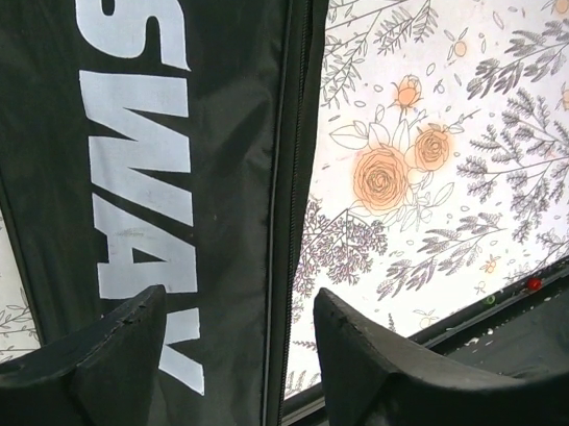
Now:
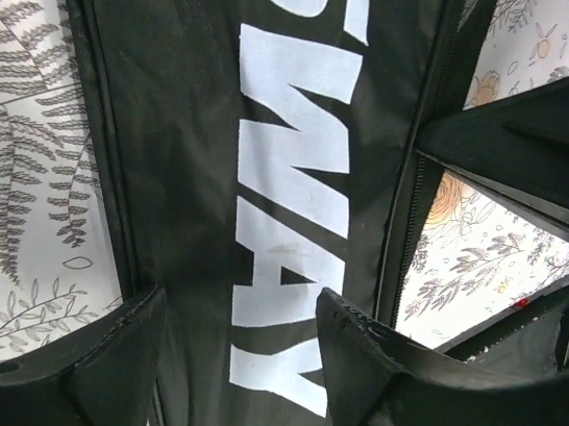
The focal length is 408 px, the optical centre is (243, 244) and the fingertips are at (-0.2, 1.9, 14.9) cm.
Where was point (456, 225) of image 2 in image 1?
[411, 209]
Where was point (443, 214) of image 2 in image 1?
[393, 200]
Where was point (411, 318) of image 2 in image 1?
[385, 298]
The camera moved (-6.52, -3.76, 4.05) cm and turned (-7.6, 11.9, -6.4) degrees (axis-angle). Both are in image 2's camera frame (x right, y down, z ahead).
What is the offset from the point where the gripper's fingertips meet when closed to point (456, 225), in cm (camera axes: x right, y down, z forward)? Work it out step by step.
In image 1: (411, 209)
Lens distortion: small
Corrected for the turn = (411, 209) rotated by (7.6, -11.9, 6.4) degrees = (326, 171)
Shift in x = 326 - 456 = -130 px
Pixels from centre = 326 - 243 = 83 px
Depth = (focal length * move right - pixels from centre * move ahead) / shift = (408 * (-6.52) - 83 * 4.05) / (-130) = (-2660.16 - 336.15) / (-130) = -2996.31 / (-130) = 23.0 cm
Right of the camera = (x - centre x) * depth / focal length = (456 - 243) * 23.0 / 408 = 12.0 cm
Down from the camera = (y - centre y) * depth / focal length = (225 - 244) * 23.0 / 408 = -1.1 cm
Offset = (right, down, depth) - fingertips = (12.0, -1.1, 23.0) - (-0.2, 1.9, 14.9) = (12.2, -3.0, 8.1) cm
Between the fingers? no
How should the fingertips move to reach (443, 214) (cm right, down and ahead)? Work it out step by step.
In image 1: (393, 200)
Lens distortion: small
Corrected for the turn = (393, 200) rotated by (7.6, -11.9, 6.4) degrees = (311, 160)
Shift in x = 311 - 443 = -132 px
Pixels from centre = 311 - 243 = 68 px
Depth = (focal length * move right - pixels from centre * move ahead) / shift = (408 * (-6.52) - 68 * 4.05) / (-132) = (-2660.16 - 275.4) / (-132) = -2935.56 / (-132) = 22.2 cm
Right of the camera = (x - centre x) * depth / focal length = (443 - 243) * 22.2 / 408 = 10.9 cm
Down from the camera = (y - centre y) * depth / focal length = (214 - 244) * 22.2 / 408 = -1.6 cm
Offset = (right, down, depth) - fingertips = (10.9, -1.6, 22.2) - (-0.2, 1.9, 14.9) = (11.1, -3.5, 7.3) cm
Between the fingers? no
